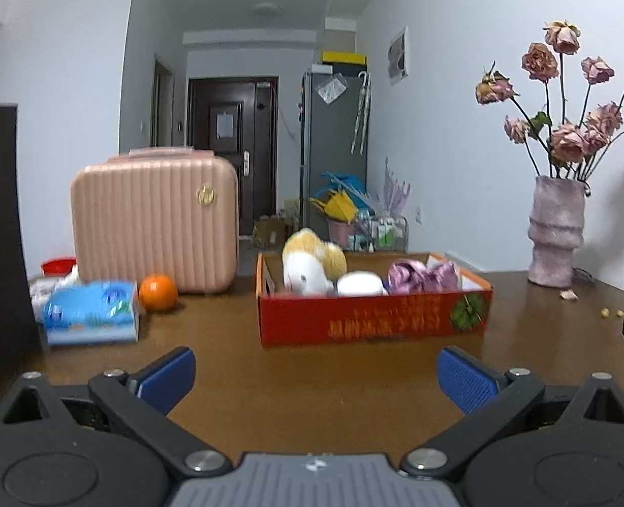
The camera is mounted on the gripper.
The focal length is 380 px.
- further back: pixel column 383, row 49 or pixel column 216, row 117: pixel column 216, row 117
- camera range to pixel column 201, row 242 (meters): 0.62
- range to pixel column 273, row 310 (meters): 0.46
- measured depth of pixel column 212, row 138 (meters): 4.68
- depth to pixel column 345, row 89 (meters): 3.04
